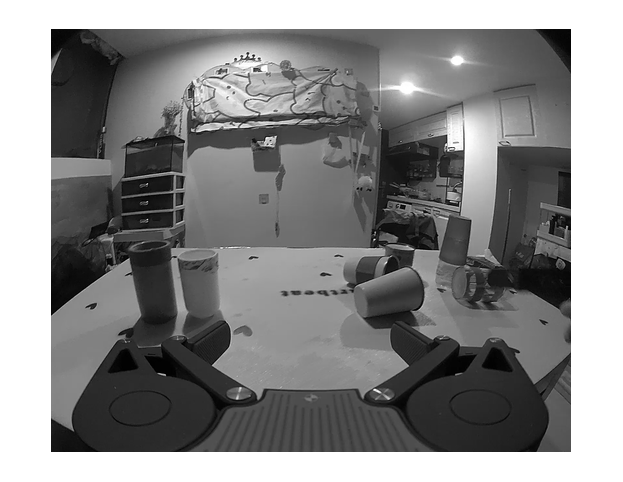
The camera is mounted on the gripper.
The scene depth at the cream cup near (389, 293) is 14.6 inches.
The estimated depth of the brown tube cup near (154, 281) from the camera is 12.0 inches.
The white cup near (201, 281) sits 13.0 inches from the camera.
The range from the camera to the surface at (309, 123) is 45.6 inches.
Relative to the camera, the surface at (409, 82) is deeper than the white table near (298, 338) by 46.1 inches.
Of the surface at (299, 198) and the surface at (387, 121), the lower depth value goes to the surface at (299, 198).
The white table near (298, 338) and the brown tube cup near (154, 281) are 9.0 inches apart.
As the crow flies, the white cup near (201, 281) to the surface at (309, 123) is 45.8 inches.
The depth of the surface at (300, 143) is 48.0 inches.
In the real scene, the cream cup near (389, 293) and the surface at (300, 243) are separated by 41.9 inches, point to point.
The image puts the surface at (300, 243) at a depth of 55.2 inches.
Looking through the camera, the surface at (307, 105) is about 44.1 inches away.
